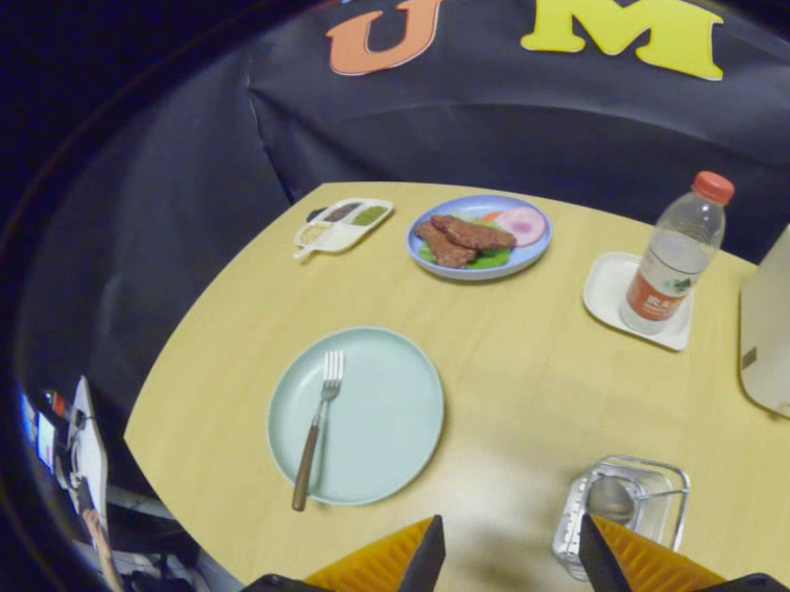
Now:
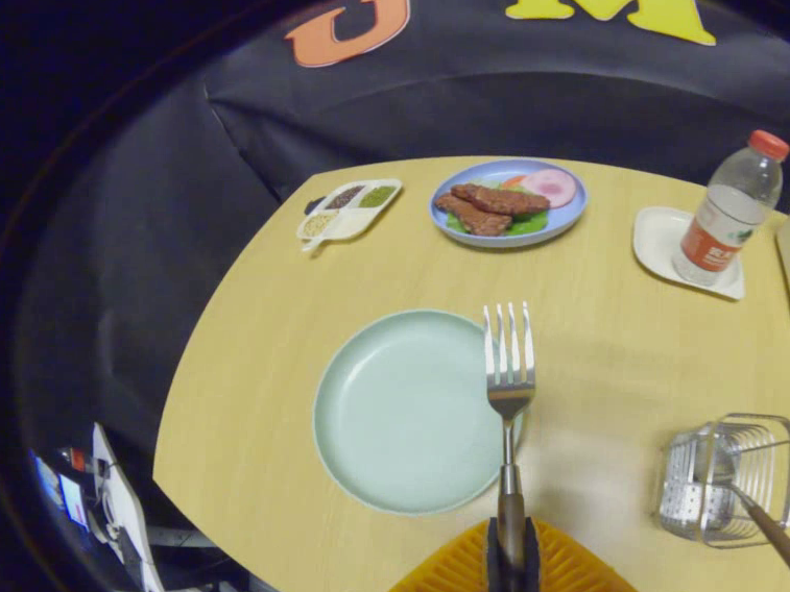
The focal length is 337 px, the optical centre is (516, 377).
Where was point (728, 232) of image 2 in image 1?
[664, 281]
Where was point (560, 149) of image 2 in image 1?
[545, 187]
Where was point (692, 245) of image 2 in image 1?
[633, 292]
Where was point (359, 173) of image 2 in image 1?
[360, 189]
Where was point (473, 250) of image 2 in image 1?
[436, 279]
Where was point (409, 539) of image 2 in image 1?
[328, 527]
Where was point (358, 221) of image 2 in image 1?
[347, 237]
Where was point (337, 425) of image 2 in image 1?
[288, 418]
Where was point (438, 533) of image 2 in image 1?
[353, 525]
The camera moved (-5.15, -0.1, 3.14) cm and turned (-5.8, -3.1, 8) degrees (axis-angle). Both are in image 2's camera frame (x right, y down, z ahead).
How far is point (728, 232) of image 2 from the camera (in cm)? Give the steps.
In image 1: (664, 281)
Lens distortion: too large to triangulate
Estimated depth ≈ 22.7 cm
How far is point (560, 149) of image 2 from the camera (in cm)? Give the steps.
In image 1: (545, 187)
Lens distortion: too large to triangulate
Estimated depth ≈ 48.1 cm
